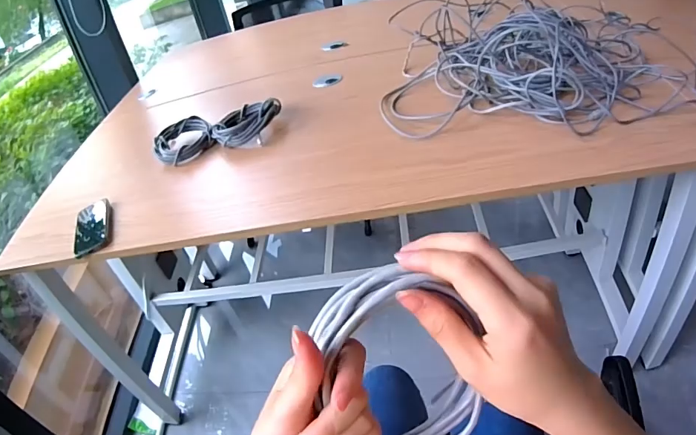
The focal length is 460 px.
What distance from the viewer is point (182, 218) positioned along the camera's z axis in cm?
68.8

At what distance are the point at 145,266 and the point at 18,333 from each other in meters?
0.669

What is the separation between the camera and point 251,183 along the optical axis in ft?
2.388

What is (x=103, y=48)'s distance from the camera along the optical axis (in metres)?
1.281

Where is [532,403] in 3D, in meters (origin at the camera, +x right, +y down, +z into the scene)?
(0.096, 0.097, 0.211)

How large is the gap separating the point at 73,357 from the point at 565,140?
5.041 ft

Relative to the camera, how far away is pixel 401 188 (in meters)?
0.639

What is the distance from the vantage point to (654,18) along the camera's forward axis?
0.963 metres

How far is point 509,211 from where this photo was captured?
213.4cm

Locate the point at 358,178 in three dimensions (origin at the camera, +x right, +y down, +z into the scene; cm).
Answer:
(1.5, -5.7, 67.7)

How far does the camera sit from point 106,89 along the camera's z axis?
1364 millimetres

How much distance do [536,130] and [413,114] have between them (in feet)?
0.714

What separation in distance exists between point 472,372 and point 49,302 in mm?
1029

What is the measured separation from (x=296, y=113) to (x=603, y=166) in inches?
23.09

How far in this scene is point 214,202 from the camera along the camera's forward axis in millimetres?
703

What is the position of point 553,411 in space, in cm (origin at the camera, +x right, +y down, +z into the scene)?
(11.0, 10.4, 21.2)

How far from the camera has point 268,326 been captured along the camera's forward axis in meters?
1.542

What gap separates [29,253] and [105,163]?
30.0 cm
